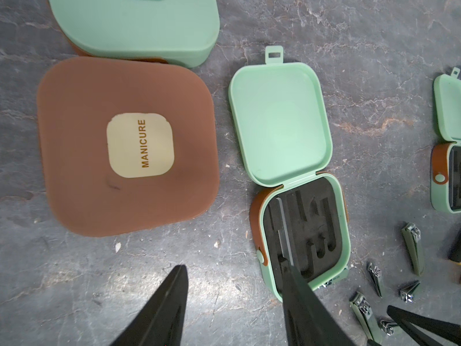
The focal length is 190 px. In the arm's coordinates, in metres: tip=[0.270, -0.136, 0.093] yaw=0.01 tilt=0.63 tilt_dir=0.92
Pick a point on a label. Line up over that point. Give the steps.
Label: at (139, 133)
Going straight down, the gripper lands at: (195, 230)
Gap right in the image ≈ -0.043 m
Gap up in the image ≈ 0.072 m
Image right, in the arm's axes = (cos(yaw), sin(yaw)) = (cos(0.01), sin(0.01)) = (1.000, 0.010)
Image up, in the arm's axes = (-sin(yaw), cos(yaw)) = (-0.010, 1.000)
Move = gap right × image right + gap up × image up = -0.043 × (1.000, 0.010) + 0.072 × (-0.010, 1.000) = (-0.044, 0.072) m
New position = tip + move = (0.270, -0.136) + (-0.044, 0.072) = (0.226, -0.064) m
Distance to move = √((-0.044)² + 0.072²) = 0.084 m
Lined up before moving (within 0.02 m)? 0.084 ≥ 0.02, so no
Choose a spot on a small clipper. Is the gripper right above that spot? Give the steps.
Small clipper: at (410, 231)
Going straight down, the gripper lands at: (195, 230)
Gap right in the image ≈ 0.313 m
Gap up in the image ≈ -0.034 m
Image right, in the arm's axes = (cos(yaw), sin(yaw)) = (cos(0.01), sin(0.01)) = (1.000, 0.010)
Image up, in the arm's axes = (-sin(yaw), cos(yaw)) = (-0.010, 1.000)
Move = gap right × image right + gap up × image up = 0.313 × (1.000, 0.010) + (-0.034) × (-0.010, 1.000) = (0.313, -0.031) m
New position = tip + move = (0.270, -0.136) + (0.313, -0.031) = (0.583, -0.167) m
Distance to move = √(0.313² + (-0.031)²) = 0.315 m
Lined up (within 0.02 m)? 0.315 ≥ 0.02, so no
